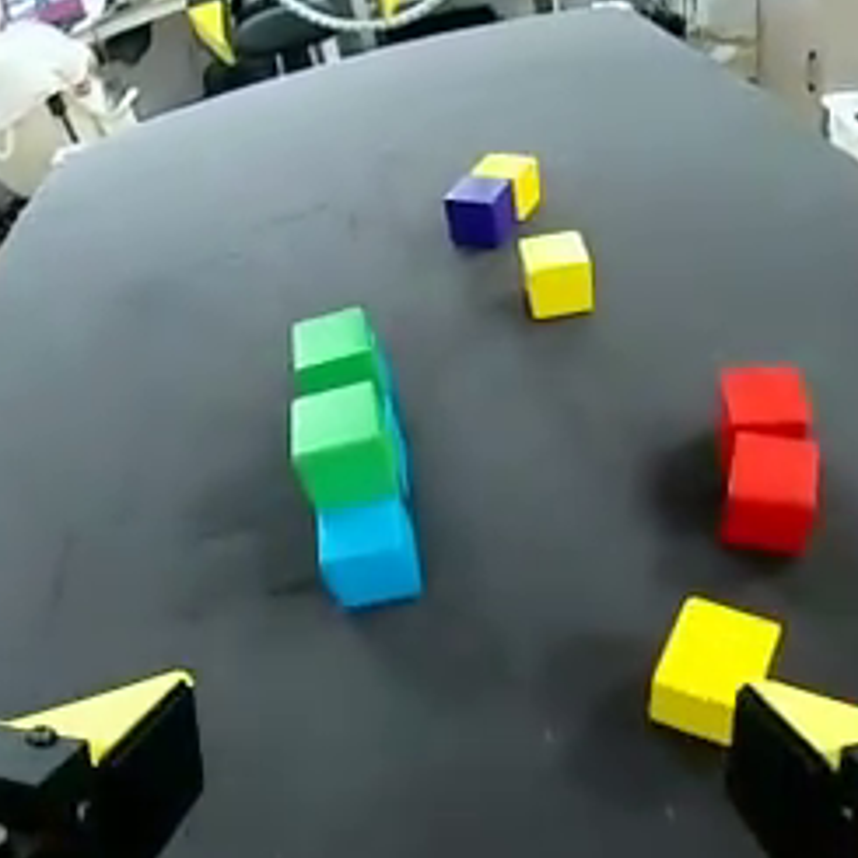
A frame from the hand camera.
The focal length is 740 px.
Width of the green cube at (337, 429) please. (in cm) Round it. Answer in a sentence.
Answer:
Side to side, the width of the green cube at (337, 429) is about 3 cm.
Checking: how far is the red cube at (772, 471) from my camera right now, in cm? Round it. Answer in a sentence.
Answer:
The depth at the red cube at (772, 471) is 24 cm.
Wider than 2 cm? I mean the blue cube at (369, 551). (yes/no)
Answer:
Yes
Out of the green cube at (337, 429) and the yellow cube at (719, 649), which one is the farther away? Answer in a sentence.
Answer:
Out of the green cube at (337, 429) and the yellow cube at (719, 649), the one further from the camera is the green cube.
Where along the depth axis is the blue cube at (369, 551), counting from the camera, in cm? Round it. Answer in a sentence.
Answer:
The blue cube at (369, 551) lies at roughly 24 cm from the camera.
Roughly how far is the yellow cube at (719, 649) from the green cube at (337, 429) in the actual scene, in cm? Round it. Answer in a sentence.
Answer:
The yellow cube at (719, 649) and the green cube at (337, 429) are 14 cm apart.
